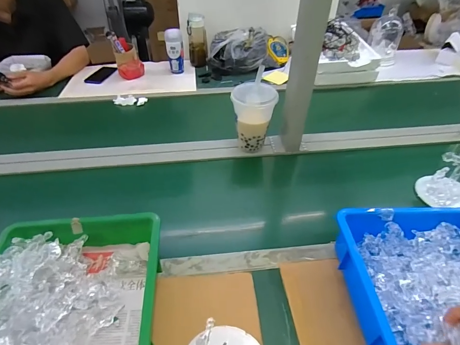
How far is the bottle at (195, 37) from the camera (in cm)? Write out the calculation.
Endpoints: (194, 13), (200, 67)
Physical size ≈ 22.4 cm
Size in pixels = √((200 - 194)² + (67 - 13)²) = 54 px
Focal length ≈ 290 px
Depth = focal length · physical size / size in pixels = 290 · 22.4 / 54 = 120.3 cm
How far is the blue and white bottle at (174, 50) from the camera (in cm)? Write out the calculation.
Endpoints: (172, 28), (177, 74)
Physical size ≈ 18.6 cm
Size in pixels = √((177 - 172)² + (74 - 28)²) = 46 px
Depth = focal length · physical size / size in pixels = 290 · 18.6 / 46 = 117.3 cm
